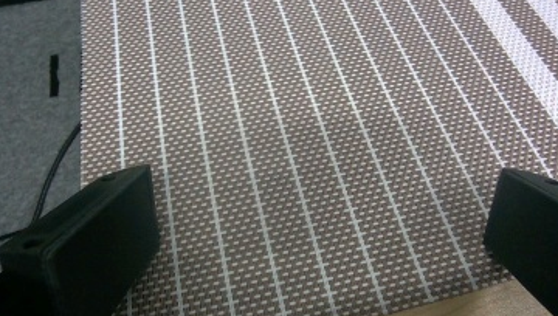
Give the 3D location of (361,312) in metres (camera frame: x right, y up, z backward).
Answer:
(0.021, -0.039, -0.084)

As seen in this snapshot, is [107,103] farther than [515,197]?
Yes

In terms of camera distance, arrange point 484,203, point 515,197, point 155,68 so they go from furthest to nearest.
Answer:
1. point 155,68
2. point 484,203
3. point 515,197

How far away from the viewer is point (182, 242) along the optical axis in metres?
0.092

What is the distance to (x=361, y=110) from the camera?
0.111m

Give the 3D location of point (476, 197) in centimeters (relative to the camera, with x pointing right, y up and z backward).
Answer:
(5.9, -1.2, -9.7)

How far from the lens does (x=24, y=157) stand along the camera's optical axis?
0.776 meters

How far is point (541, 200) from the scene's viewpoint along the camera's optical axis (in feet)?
0.214

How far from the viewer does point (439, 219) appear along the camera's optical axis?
9.4 cm

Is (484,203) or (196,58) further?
(196,58)

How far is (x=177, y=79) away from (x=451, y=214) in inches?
3.85

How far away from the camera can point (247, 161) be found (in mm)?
103

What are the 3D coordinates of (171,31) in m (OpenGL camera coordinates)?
(-0.040, 0.047, -0.128)

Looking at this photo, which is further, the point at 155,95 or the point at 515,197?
the point at 155,95

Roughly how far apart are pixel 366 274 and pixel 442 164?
0.138 ft

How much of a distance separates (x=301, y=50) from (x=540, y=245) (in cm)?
9.2

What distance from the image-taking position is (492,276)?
0.278 feet

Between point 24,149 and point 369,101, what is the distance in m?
0.912

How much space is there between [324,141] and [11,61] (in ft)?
3.590

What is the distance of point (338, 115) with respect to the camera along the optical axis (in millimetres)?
110

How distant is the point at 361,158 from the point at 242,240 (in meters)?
0.044

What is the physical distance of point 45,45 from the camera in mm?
920

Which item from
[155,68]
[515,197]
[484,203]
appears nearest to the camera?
[515,197]
